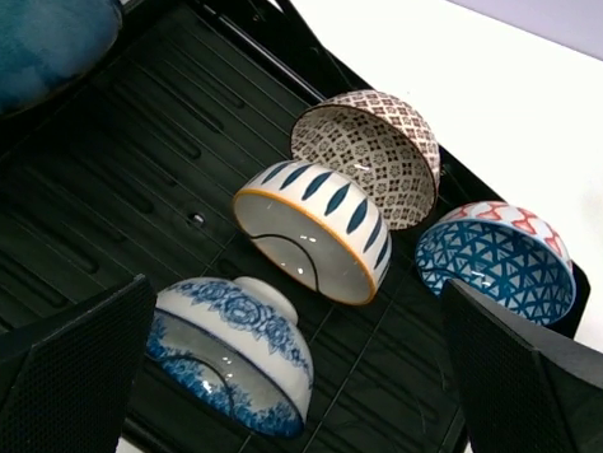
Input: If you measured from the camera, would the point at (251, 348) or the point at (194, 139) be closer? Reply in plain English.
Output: The point at (251, 348) is nearer the lens.
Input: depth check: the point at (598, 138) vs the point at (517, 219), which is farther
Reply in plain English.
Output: The farther one is the point at (598, 138).
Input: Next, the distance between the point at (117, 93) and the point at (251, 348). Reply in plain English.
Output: Straight line: 0.251 m.
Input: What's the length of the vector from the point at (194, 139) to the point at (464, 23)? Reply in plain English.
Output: ~0.373 m
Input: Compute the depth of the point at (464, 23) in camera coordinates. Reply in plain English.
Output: Depth: 0.582 m.
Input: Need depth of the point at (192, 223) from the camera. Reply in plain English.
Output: 0.388 m or so.
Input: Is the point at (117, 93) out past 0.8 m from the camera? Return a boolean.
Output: False
